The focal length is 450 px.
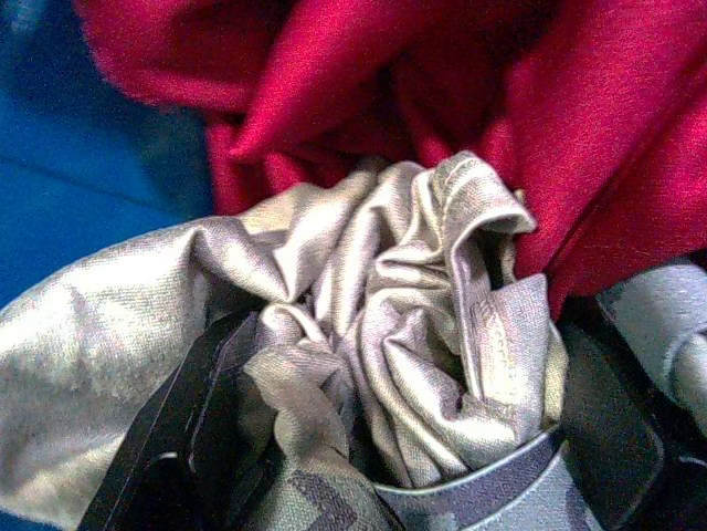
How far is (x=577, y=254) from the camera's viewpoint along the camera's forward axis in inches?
3.05

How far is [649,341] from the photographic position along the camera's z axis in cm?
7.1

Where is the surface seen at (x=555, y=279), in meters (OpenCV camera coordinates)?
(0.038, 0.004, 0.083)

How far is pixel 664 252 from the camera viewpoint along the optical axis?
0.070 m

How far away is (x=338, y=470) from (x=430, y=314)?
32 millimetres

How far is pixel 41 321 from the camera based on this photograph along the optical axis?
8.1cm

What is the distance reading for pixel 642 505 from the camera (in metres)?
0.073

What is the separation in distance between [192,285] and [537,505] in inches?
2.96

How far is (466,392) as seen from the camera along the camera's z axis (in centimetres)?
7.8

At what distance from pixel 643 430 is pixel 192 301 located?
0.263 feet

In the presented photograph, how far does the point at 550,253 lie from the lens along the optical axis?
0.076 meters

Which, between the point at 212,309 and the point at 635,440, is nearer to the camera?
the point at 635,440

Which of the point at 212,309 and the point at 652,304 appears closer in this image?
the point at 652,304

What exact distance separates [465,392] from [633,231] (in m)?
0.038

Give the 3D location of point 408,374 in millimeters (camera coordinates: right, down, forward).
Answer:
(10, 19, 76)

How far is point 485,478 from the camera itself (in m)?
0.075

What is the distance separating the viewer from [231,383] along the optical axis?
80 mm

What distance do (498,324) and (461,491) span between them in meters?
0.028

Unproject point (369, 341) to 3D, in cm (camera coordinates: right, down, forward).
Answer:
(0.4, 1.5, 8.4)

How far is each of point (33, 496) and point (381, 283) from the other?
2.98 inches
